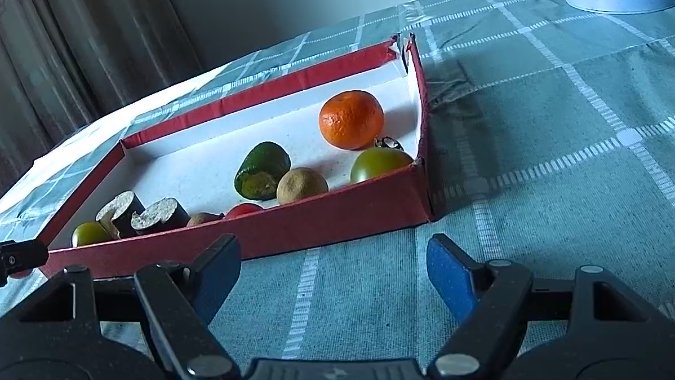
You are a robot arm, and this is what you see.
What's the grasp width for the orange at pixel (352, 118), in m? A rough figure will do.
0.04 m
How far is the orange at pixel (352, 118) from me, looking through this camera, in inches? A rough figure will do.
10 in
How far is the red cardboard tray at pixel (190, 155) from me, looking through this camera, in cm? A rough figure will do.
38 cm
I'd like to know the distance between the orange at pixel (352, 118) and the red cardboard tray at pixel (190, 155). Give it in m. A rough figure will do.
0.19 m
